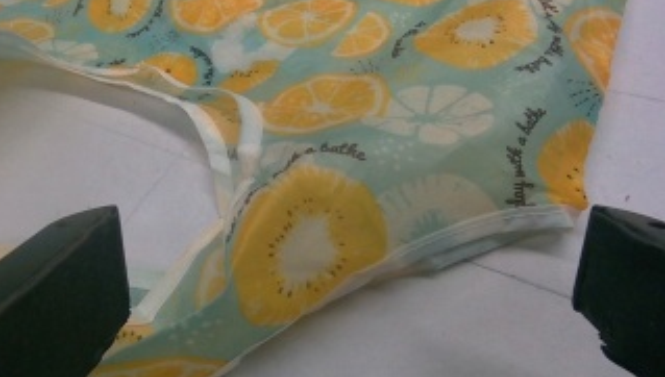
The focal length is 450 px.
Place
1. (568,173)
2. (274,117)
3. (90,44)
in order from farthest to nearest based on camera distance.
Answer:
(90,44), (274,117), (568,173)

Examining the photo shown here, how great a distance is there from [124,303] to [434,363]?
0.089 m

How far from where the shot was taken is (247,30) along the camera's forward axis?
23.2cm

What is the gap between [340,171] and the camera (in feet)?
0.429

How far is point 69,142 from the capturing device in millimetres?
206

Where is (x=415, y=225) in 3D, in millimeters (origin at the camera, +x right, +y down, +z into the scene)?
(24, 11, 136)

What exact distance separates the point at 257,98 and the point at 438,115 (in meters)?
0.083

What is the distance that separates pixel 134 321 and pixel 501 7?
0.183 meters

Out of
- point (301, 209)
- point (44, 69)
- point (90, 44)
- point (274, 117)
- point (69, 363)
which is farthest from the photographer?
point (90, 44)

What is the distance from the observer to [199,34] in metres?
0.236

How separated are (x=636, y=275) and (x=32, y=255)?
97mm

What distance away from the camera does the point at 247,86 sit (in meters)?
0.208

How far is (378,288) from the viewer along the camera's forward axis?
0.484ft

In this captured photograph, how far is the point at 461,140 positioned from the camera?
0.468 feet

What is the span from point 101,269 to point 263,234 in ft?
0.156

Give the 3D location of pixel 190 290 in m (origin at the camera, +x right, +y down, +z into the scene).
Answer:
(-0.045, 0.032, 0.141)

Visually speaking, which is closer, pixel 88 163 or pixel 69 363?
pixel 69 363

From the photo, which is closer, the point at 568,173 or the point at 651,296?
the point at 651,296

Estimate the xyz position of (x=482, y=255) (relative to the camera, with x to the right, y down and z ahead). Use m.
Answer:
(0.049, 0.022, 0.150)

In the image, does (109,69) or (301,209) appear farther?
(109,69)

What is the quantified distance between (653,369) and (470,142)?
0.080 meters

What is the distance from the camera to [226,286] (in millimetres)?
113

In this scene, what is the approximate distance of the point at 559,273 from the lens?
145 mm
